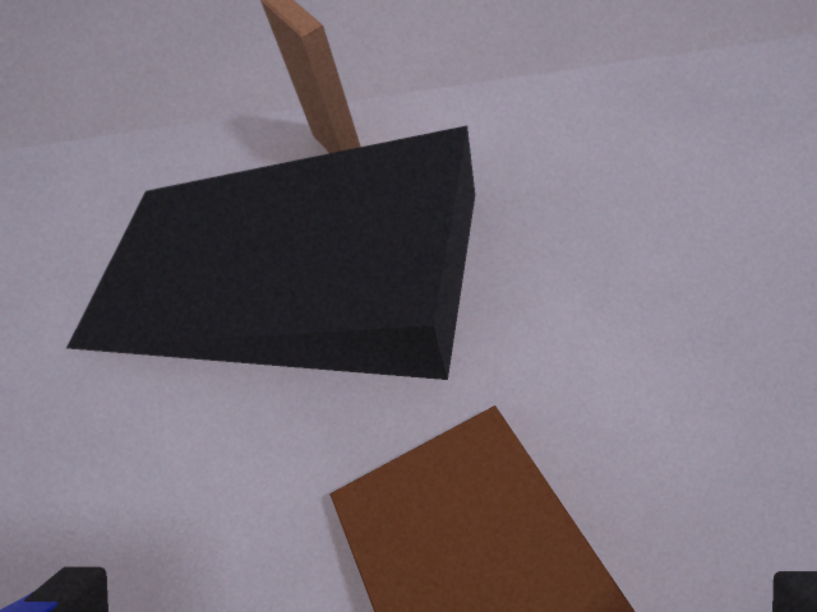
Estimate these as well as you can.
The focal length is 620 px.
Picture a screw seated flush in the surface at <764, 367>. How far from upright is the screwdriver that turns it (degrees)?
0°.
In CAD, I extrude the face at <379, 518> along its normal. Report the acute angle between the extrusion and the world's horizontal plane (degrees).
80°.
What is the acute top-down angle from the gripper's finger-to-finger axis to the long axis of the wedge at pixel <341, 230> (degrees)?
9°.
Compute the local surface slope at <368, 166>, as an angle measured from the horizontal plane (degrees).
14°.
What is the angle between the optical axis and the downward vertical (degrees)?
34°.
